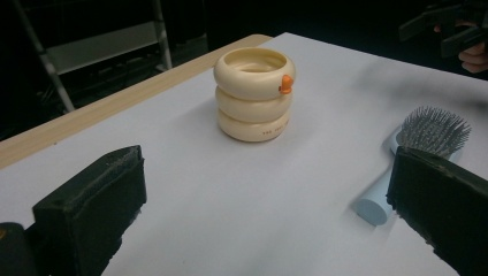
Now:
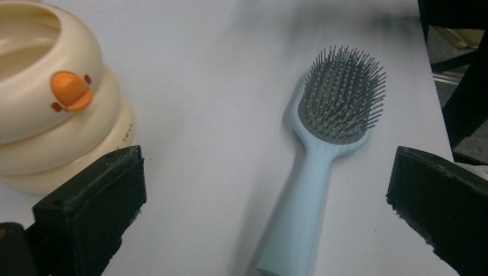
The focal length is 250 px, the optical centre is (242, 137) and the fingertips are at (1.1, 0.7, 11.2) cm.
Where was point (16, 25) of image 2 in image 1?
[258, 59]
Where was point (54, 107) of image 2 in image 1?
[279, 88]
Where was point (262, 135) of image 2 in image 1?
[366, 148]
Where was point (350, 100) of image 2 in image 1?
[436, 137]
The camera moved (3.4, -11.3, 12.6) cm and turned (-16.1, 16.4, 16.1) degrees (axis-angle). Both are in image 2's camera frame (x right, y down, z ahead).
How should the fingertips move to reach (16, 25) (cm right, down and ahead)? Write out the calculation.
Same point in image 1: (258, 59)
Lens distortion: small
With the camera's turn undone = (258, 59) rotated by (16.1, -16.4, -16.1) degrees = (145, -23)
Parallax in x = 145 - 16 = 129 px
Pixels from centre = 145 - 242 = -97 px
Depth = (focal length · move right - pixels from centre · move ahead) / parallax = (250 · 3.4 - (-97) · 12.6) / 129 = (850 - (-1222.2)) / 129 = 2072.2 / 129 = 16.1 cm
Right of the camera = (x - centre x) · depth / focal length = (16 - 242) · 16.1 / 250 = -14.6 cm
Down from the camera = (y - centre y) · depth / focal length = (25 - 137) · 16.1 / 250 = -7.2 cm
From the fingertips = (right, down, depth) - fingertips = (-14.6, -7.2, 16.1) - (1.1, 0.7, 11.2) = (-15.7, -7.9, 4.9) cm
Would the fingertips close on that exact spot? no
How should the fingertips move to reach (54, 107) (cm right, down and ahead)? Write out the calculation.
Same point in image 1: (279, 88)
Lens distortion: small
With the camera's turn undone = (279, 88) rotated by (16.1, -16.4, -16.1) degrees = (180, 9)
Parallax in x = 180 - 54 = 126 px
Pixels from centre = 180 - 242 = -62 px
Depth = (focal length · move right - pixels from centre · move ahead) / parallax = (250 · 3.4 - (-62) · 12.6) / 126 = (850 - (-781.2)) / 126 = 1631.2 / 126 = 12.9 cm
Right of the camera = (x - centre x) · depth / focal length = (54 - 242) · 12.9 / 250 = -9.7 cm
Down from the camera = (y - centre y) · depth / focal length = (107 - 137) · 12.9 / 250 = -1.5 cm
From the fingertips = (right, down, depth) - fingertips = (-9.7, -1.5, 12.9) - (1.1, 0.7, 11.2) = (-10.8, -2.2, 1.7) cm
Would the fingertips close on that exact spot? no
